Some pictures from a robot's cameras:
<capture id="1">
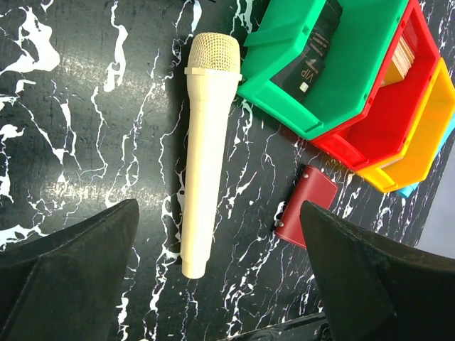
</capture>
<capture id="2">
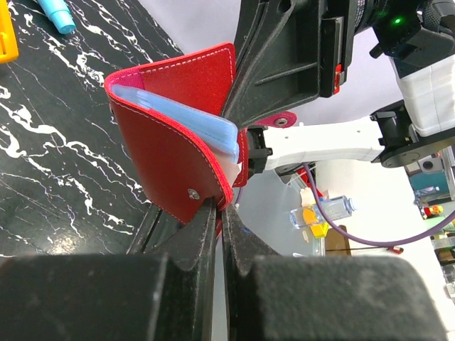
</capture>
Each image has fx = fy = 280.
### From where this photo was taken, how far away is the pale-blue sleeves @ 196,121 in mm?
136

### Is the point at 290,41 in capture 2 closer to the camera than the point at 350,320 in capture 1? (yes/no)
No.

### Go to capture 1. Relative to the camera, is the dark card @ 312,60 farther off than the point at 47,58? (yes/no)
Yes.

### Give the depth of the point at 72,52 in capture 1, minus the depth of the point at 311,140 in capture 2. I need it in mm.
-250

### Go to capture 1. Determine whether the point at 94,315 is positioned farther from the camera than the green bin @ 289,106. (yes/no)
No.

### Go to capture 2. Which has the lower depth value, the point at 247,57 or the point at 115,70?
point at 247,57

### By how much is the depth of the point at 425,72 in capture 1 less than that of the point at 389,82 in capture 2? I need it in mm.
267

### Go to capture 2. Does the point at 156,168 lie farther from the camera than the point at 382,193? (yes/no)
No.

